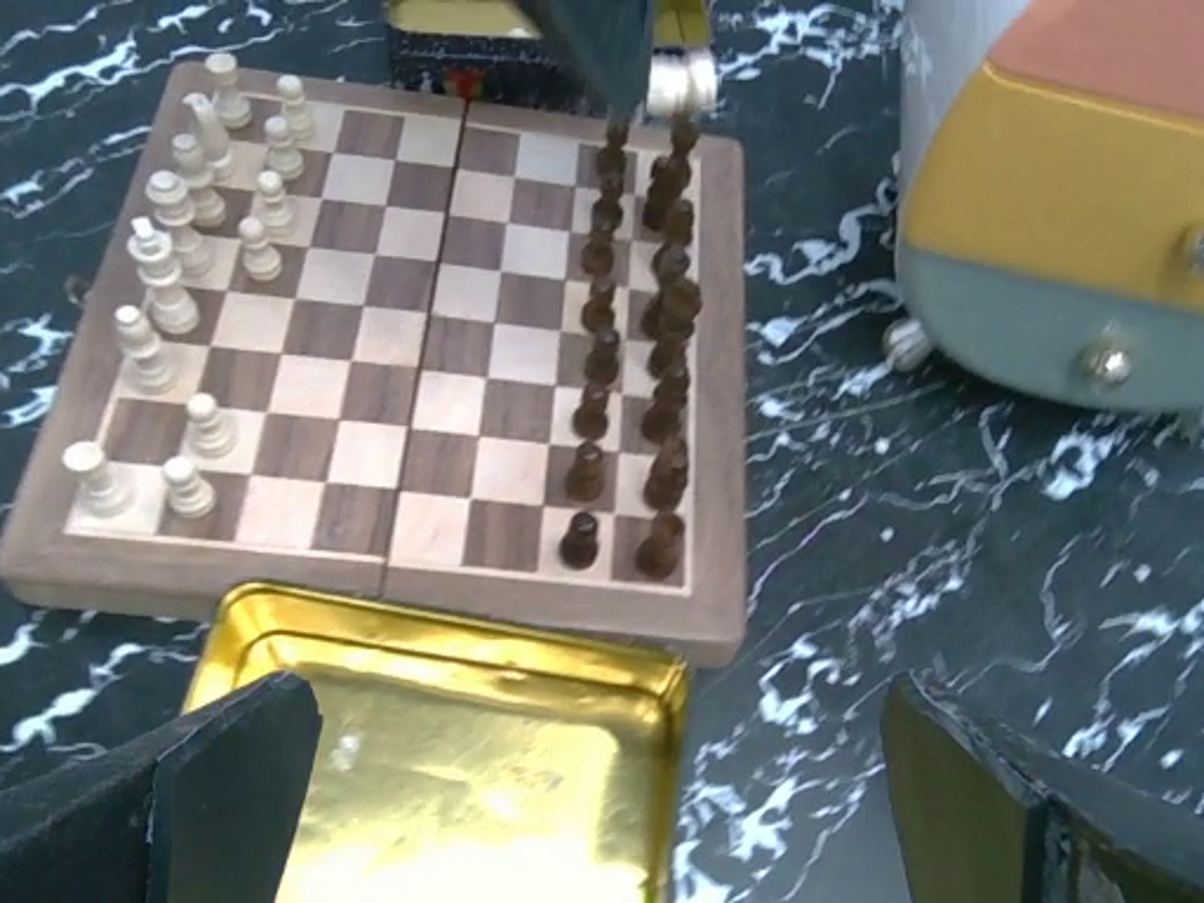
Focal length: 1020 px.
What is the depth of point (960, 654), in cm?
44.7
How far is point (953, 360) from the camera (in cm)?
52.2
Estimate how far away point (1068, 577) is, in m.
0.47
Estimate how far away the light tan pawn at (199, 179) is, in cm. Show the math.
Actual size ≈ 4.2 cm
Opposite edges: (184, 135), (215, 226)
Size in the image = sqrt((215 - 184)^2 + (226 - 135)^2) = 96 px
Depth = focal length * actual size / size in the image = 1020 * 4.2 / 96 = 44.6 cm
